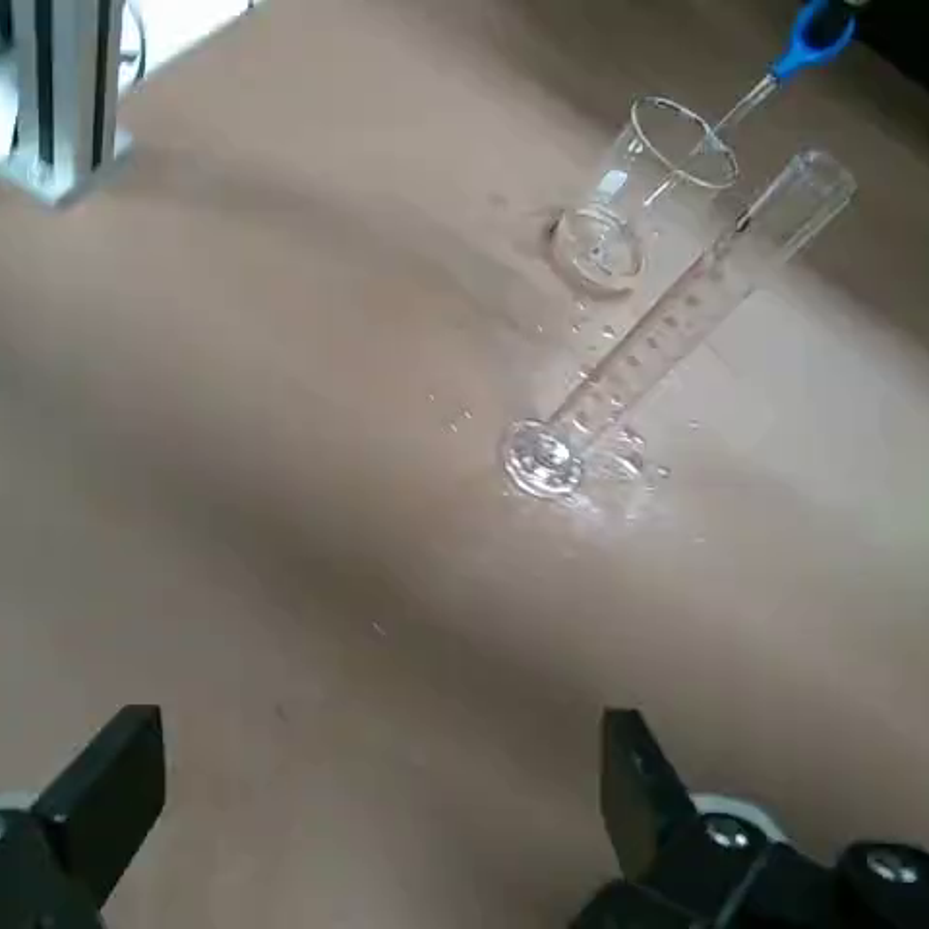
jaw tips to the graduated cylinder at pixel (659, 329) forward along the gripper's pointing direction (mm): 271
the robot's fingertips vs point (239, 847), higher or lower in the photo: higher
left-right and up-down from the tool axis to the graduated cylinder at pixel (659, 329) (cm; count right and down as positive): (12.9, -9.7)
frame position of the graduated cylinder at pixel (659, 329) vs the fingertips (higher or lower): higher
